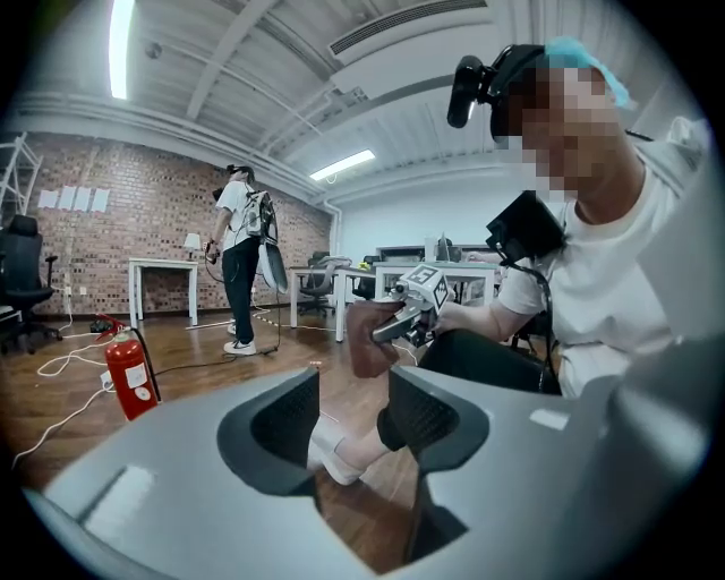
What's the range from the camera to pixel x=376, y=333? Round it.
1 foot
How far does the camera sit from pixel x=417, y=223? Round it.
10 feet
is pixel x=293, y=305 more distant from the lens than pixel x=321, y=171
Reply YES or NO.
NO
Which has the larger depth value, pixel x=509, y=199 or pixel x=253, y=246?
pixel x=509, y=199
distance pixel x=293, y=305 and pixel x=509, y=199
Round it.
12 feet
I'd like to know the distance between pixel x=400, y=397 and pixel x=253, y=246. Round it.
5 feet
